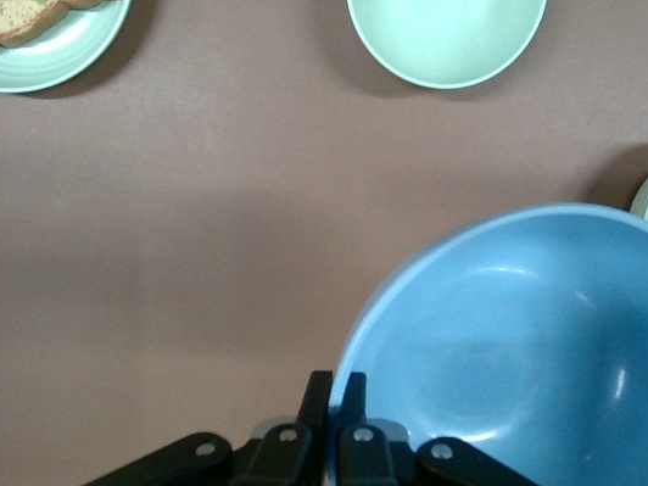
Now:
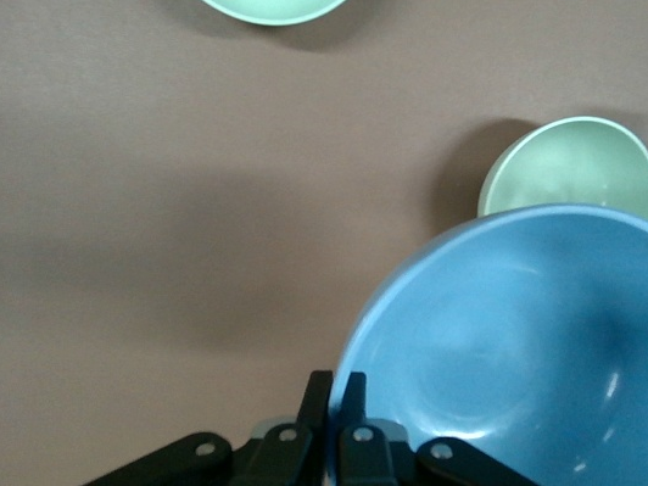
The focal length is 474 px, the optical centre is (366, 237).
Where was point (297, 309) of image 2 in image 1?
hidden
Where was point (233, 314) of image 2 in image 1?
hidden
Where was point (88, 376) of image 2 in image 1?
[281, 398]
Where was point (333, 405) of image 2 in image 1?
on the gripper
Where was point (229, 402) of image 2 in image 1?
hidden
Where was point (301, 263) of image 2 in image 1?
hidden
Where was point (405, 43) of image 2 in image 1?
[552, 86]
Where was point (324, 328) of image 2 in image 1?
hidden
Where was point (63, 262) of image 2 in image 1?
[262, 300]
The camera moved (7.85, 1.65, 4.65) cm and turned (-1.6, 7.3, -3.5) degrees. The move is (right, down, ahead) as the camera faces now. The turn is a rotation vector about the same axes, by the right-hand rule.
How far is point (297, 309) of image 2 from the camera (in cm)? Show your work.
Match in image 1: hidden, so can't triangulate
Depth by eye ≈ 37.4 cm
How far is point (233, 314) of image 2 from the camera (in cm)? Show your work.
Match in image 1: hidden, so can't triangulate
Depth by eye ≈ 36.7 cm
